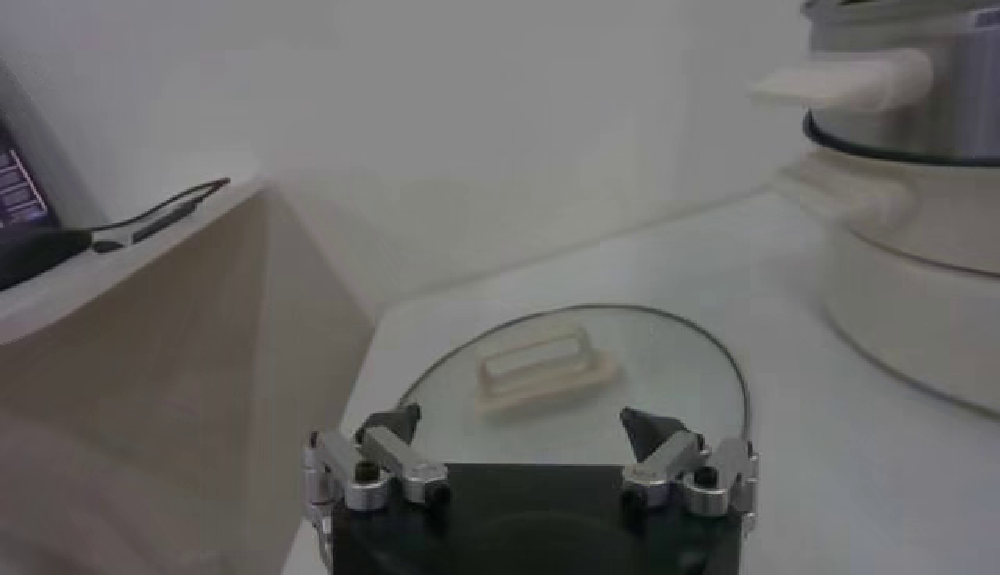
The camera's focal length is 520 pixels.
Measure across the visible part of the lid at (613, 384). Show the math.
True size ≈ 27.1 cm
Edges: (414, 384), (744, 384)
Apparent size = 744 − 414 = 330 px
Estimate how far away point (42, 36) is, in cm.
51.5
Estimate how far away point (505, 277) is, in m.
0.62
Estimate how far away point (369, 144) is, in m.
0.57
